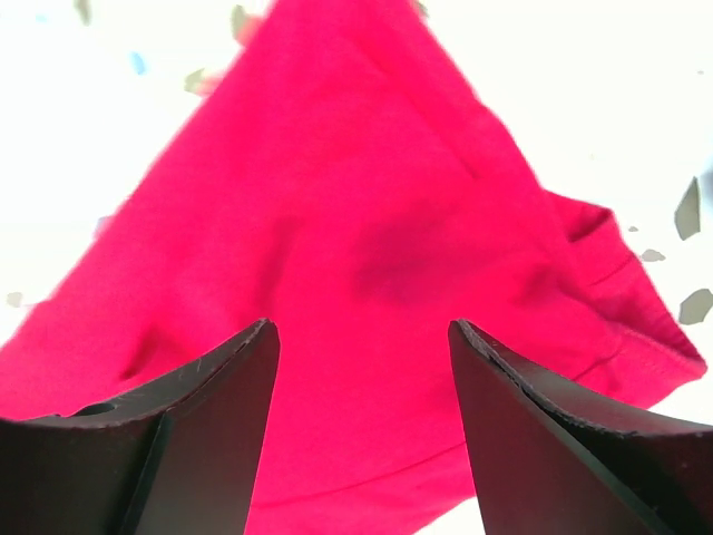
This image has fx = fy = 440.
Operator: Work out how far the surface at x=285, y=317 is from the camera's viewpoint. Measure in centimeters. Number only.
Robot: 21.5
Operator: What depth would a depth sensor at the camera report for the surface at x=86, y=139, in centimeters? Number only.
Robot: 20.4
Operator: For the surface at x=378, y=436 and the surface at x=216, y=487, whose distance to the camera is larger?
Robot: surface at x=378, y=436
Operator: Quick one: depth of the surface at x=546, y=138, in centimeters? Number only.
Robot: 18.8
